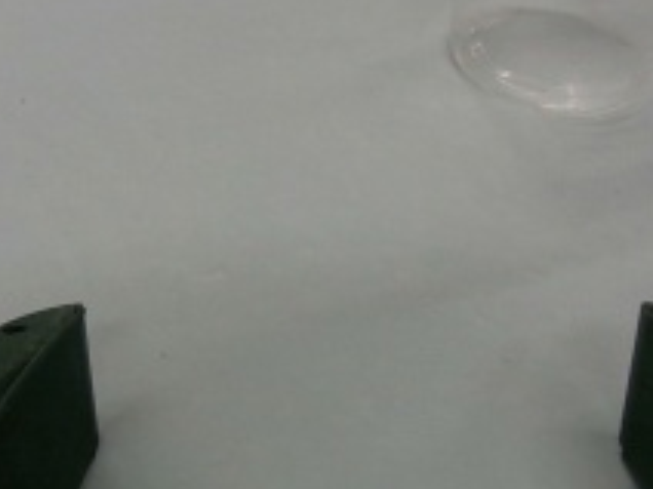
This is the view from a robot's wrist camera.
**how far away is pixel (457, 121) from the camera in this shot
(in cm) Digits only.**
15.6

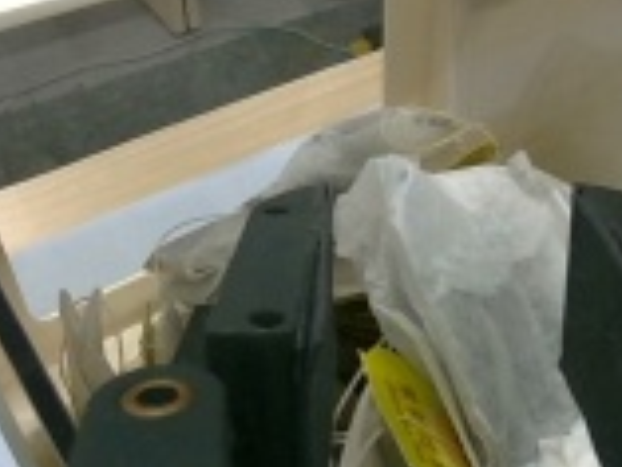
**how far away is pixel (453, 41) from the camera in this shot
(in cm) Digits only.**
21.7

